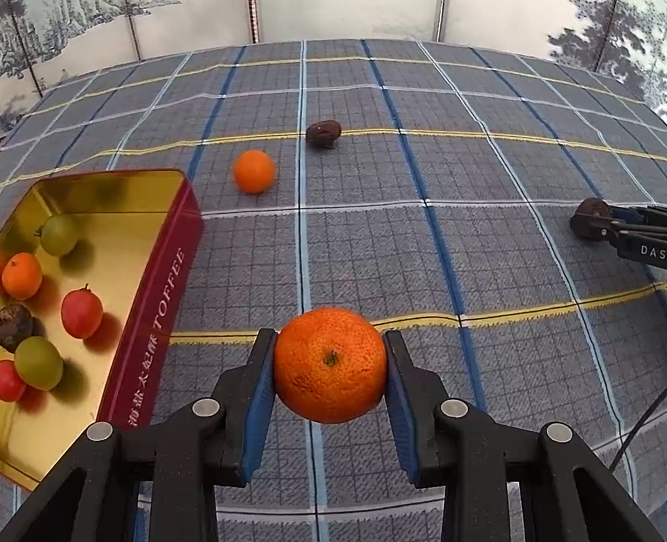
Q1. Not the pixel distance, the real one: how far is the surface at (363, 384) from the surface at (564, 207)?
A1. 0.303 meters

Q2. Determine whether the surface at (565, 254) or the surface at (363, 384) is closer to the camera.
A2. the surface at (363, 384)

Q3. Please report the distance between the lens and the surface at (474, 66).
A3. 0.486 meters

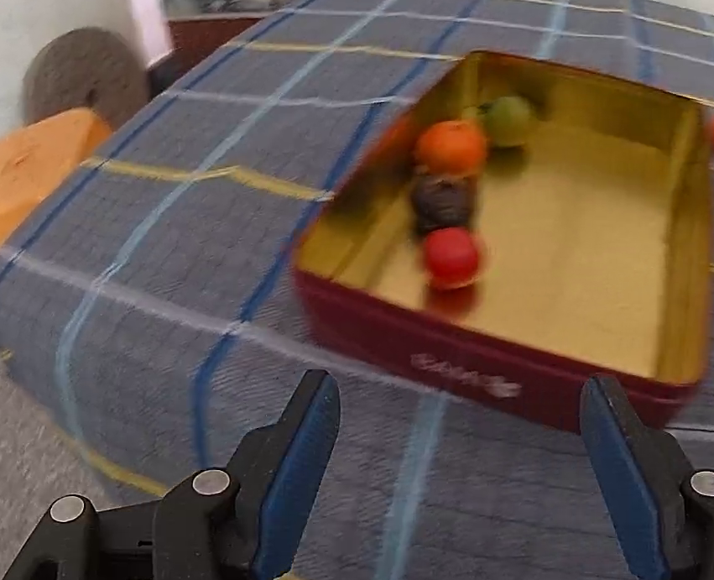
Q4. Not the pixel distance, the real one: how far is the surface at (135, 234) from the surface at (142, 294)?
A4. 0.056 meters

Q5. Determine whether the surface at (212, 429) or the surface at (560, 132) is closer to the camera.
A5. the surface at (212, 429)

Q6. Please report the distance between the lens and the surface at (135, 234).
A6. 0.316 meters

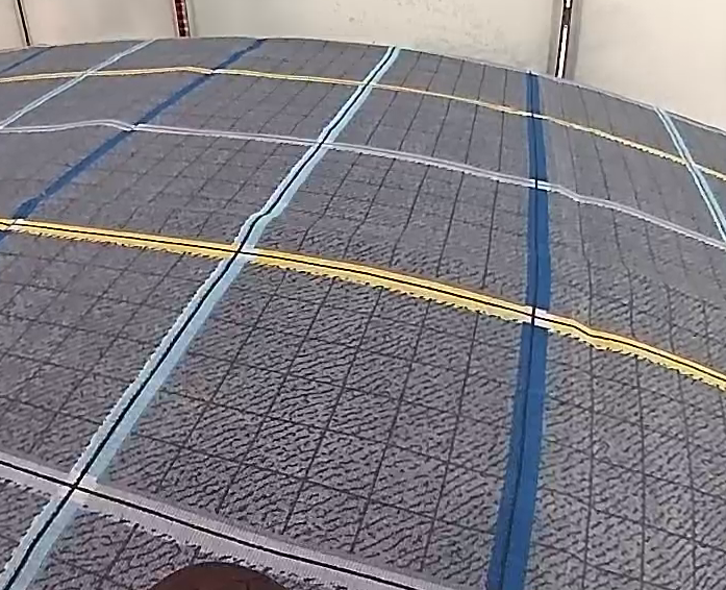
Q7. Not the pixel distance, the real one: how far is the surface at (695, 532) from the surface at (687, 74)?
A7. 0.694 meters

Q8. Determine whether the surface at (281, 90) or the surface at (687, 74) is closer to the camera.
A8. the surface at (281, 90)

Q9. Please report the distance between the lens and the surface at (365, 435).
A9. 0.161 meters

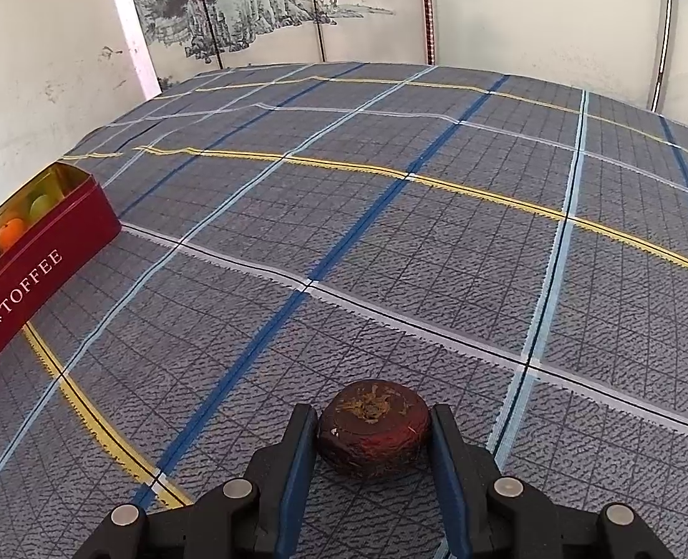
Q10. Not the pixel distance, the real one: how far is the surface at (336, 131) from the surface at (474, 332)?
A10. 0.231 meters

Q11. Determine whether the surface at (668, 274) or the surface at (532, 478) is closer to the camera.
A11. the surface at (532, 478)

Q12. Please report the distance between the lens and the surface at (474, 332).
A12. 0.148 meters

